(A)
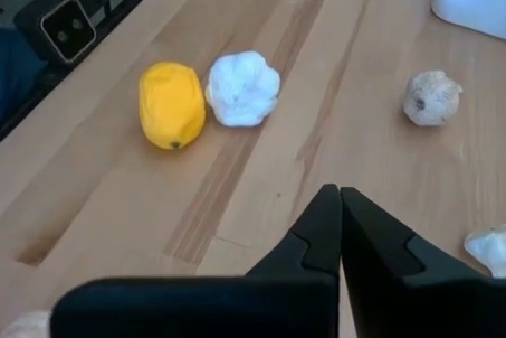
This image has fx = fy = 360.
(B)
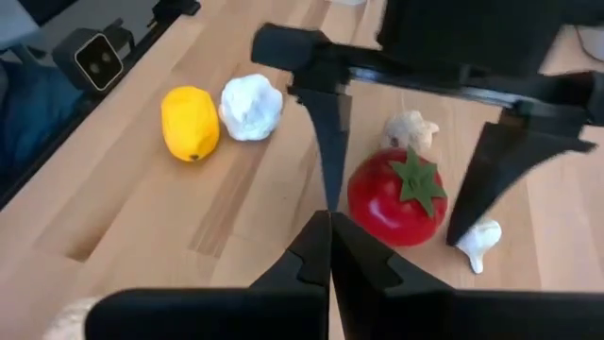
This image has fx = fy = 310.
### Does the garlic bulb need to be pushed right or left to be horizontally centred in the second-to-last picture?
Left.

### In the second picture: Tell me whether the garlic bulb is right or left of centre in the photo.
Right.

